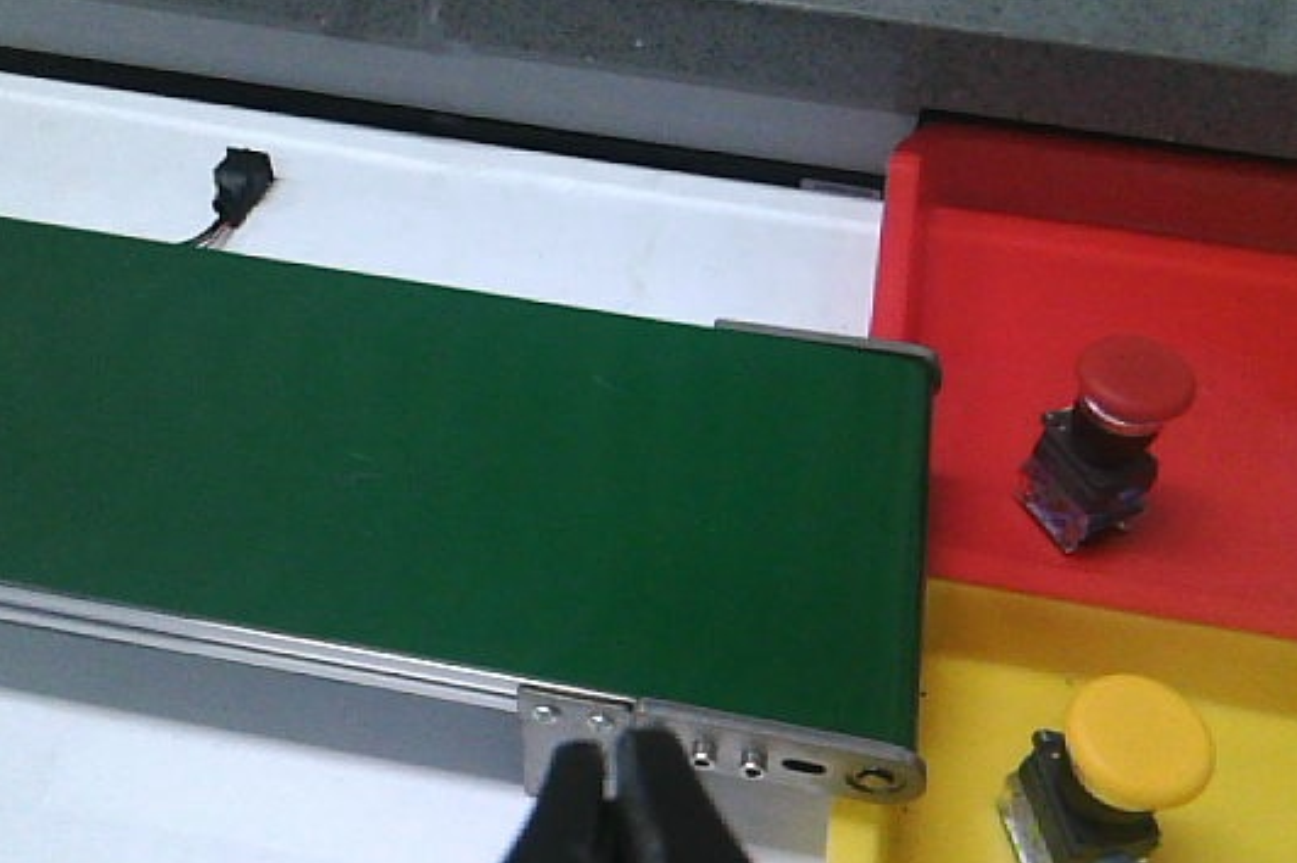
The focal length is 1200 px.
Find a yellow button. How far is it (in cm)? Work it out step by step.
Pixel: (1139, 744)
Endpoints: (1066, 743), (1212, 743)
Size in pixels = 1212 − 1066 = 146 px
True size ≈ 3.7 cm
Depth = focal length × true size ÷ size in pixels = 1200 × 3.7 ÷ 146 = 30.4 cm
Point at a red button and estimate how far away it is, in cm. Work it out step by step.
Pixel: (1134, 379)
Endpoints: (1081, 380), (1193, 380)
Size in pixels = 1193 − 1081 = 112 px
True size ≈ 3.5 cm
Depth = focal length × true size ÷ size in pixels = 1200 × 3.5 ÷ 112 = 37.5 cm
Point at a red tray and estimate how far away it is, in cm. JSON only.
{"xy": [1032, 245], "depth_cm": 54.8}
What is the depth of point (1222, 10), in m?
0.500
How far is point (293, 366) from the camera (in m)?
0.406
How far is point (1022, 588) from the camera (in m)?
0.400
